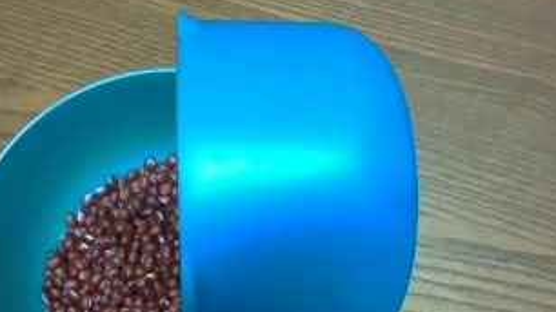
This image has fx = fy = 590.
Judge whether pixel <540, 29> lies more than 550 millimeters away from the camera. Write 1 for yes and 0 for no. 0
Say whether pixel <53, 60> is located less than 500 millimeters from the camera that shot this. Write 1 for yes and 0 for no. 1
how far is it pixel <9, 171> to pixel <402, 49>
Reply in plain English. approx 244 millimeters
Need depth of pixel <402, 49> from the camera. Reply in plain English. Somewhere near 378 millimeters.
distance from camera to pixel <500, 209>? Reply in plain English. Approximately 348 millimeters.
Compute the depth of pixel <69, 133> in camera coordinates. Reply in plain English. I'd estimate 254 millimeters.
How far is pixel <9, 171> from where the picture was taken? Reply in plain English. Pixel <9, 171> sits about 238 millimeters away.
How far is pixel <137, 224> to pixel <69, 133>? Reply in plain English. 54 millimeters or so.
